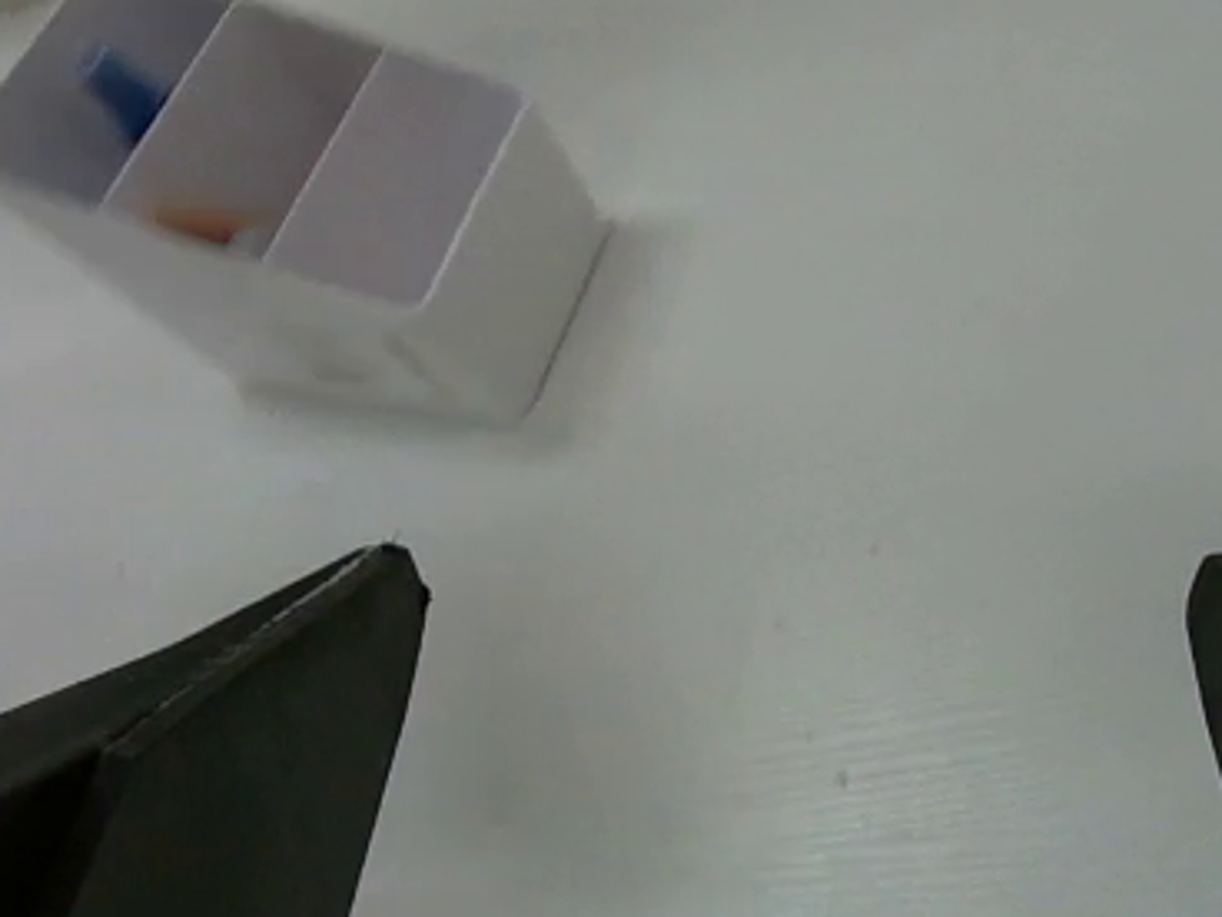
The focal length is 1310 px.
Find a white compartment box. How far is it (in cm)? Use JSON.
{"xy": [403, 267], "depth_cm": 44.2}
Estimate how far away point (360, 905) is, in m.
0.379
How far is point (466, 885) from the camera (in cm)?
37.2
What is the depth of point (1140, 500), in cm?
37.0
